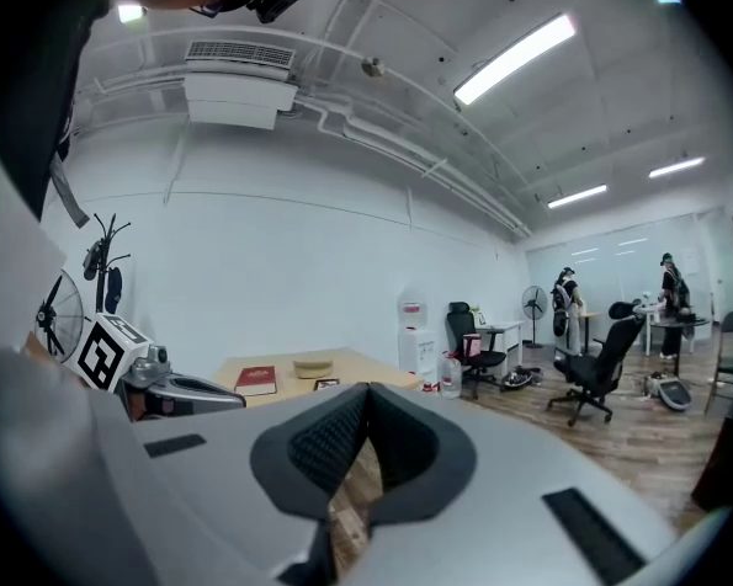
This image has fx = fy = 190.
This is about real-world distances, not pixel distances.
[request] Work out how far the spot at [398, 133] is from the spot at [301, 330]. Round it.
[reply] about 2.9 metres
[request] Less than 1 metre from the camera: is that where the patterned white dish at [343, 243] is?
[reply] patterned white dish not visible
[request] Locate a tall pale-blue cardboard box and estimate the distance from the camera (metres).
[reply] not found
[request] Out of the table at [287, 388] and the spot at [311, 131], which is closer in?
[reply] the table at [287, 388]
